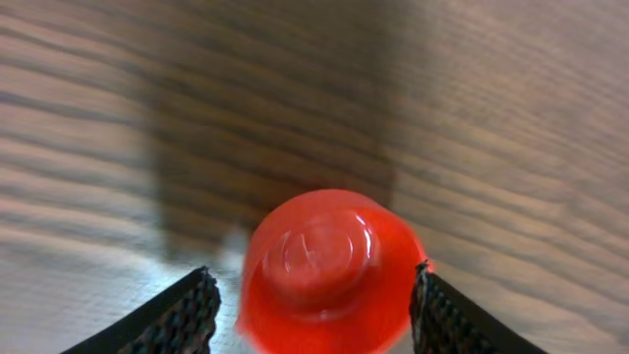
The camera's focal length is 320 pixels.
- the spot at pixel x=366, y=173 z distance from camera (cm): 14.0
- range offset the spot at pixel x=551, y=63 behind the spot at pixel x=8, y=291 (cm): 3.7
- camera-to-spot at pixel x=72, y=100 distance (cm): 11.2
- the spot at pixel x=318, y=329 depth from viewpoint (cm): 12.6
